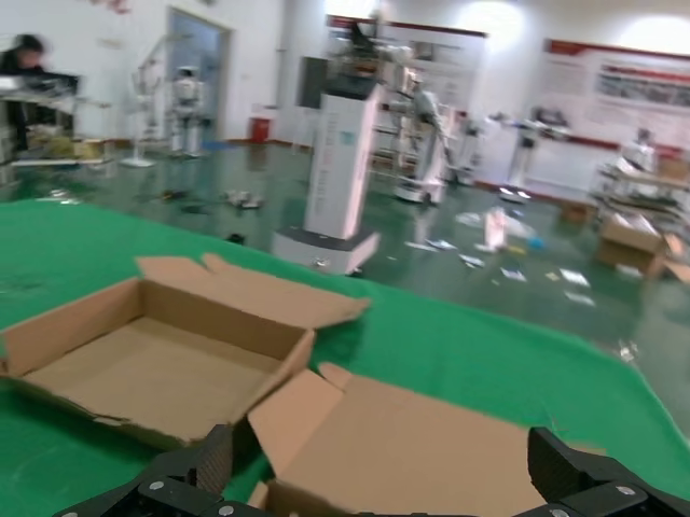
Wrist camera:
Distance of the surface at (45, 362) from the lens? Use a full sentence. From where the picture was taken, the surface at (45, 362) is about 0.43 m away.
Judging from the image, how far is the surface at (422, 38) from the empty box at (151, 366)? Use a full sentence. The 3D distance between the surface at (422, 38) and the empty box at (151, 366) comes to 6.75 m.
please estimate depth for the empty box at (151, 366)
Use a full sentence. Measured from the camera, the empty box at (151, 366) is 0.46 m away.
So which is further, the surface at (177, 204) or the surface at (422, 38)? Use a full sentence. Depth comparison of the surface at (177, 204) and the surface at (422, 38): the farther is the surface at (422, 38).
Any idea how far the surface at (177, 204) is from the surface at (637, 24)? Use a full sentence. The actual distance between the surface at (177, 204) and the surface at (637, 24) is close to 6.23 m.
